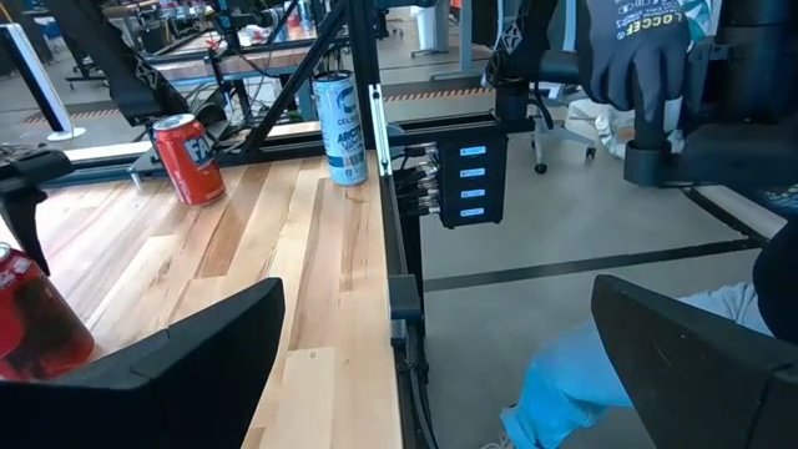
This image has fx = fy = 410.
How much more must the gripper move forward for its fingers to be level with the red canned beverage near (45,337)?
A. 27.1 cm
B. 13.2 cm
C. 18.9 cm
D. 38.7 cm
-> C
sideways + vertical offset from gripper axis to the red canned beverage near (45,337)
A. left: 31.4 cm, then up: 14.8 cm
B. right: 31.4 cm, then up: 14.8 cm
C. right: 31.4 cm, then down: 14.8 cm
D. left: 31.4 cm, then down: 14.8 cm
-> D
